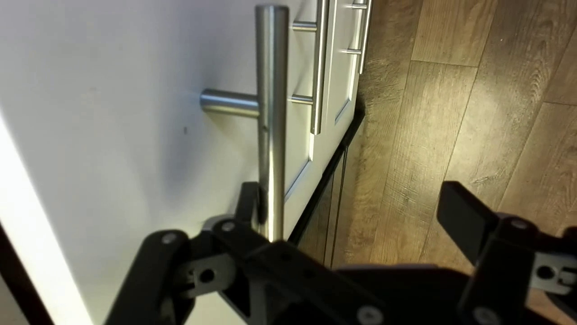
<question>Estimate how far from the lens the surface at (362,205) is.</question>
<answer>From the viewpoint of this photo, the surface at (362,205) is 1.077 meters away.</answer>
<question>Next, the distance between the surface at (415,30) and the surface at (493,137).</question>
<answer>A string stretched from the surface at (415,30) to the surface at (493,137) would measure 0.335 meters.</answer>
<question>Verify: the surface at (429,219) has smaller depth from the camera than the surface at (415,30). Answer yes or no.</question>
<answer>No.</answer>
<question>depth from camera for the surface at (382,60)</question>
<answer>The surface at (382,60) lies at roughly 0.855 meters from the camera.</answer>
